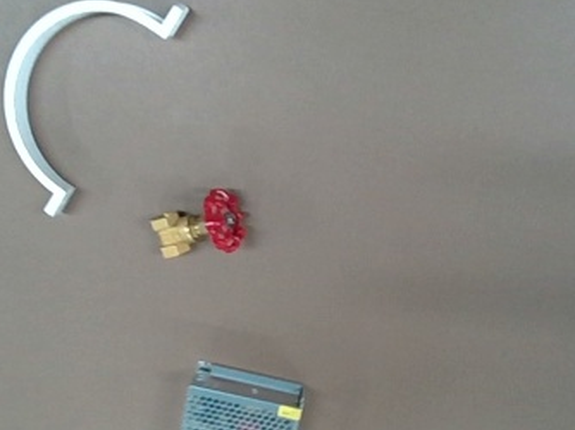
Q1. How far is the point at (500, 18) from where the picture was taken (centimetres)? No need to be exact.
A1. 52

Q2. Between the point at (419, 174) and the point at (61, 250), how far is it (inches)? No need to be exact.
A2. 12

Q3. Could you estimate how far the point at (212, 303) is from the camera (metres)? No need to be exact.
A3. 0.58

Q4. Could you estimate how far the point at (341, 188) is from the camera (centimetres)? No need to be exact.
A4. 56

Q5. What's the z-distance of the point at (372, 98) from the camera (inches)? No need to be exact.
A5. 21

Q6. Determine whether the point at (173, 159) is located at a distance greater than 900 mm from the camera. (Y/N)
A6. N

